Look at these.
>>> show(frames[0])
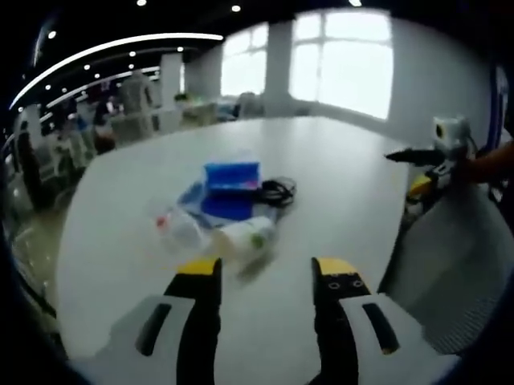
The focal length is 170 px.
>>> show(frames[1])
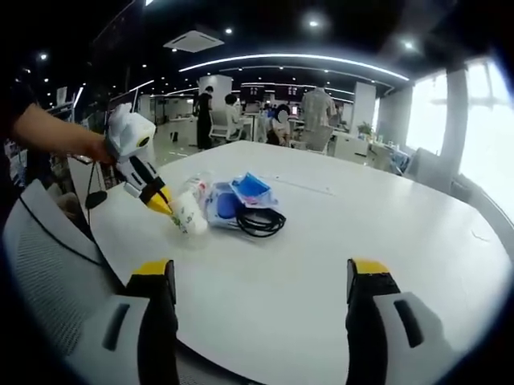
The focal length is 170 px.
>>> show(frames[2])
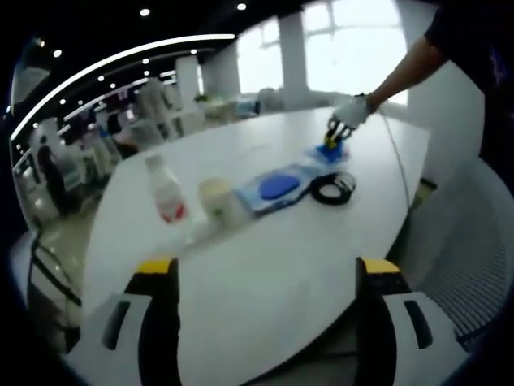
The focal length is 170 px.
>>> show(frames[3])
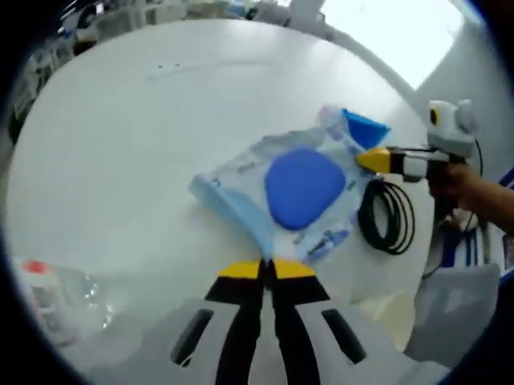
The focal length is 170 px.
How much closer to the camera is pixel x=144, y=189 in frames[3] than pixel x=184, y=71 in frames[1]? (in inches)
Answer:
169.1 inches.
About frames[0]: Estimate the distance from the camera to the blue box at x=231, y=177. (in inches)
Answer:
14.8 inches.
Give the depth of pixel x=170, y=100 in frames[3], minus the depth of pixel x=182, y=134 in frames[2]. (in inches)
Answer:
-105.7 inches.
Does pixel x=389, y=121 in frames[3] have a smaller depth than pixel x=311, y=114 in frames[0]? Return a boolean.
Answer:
True
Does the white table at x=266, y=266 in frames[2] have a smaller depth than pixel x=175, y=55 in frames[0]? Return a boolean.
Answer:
True
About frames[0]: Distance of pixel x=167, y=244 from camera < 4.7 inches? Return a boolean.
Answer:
False
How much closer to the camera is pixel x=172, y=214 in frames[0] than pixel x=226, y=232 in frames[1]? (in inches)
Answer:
4.1 inches.
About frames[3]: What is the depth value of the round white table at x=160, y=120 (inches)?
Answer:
6.5 inches.
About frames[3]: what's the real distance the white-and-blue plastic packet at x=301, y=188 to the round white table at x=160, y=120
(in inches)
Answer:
7.0 inches.
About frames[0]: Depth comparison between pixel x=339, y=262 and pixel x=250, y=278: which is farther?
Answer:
Pixel x=250, y=278.
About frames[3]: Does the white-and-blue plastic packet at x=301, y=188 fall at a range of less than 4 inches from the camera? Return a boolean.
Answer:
False
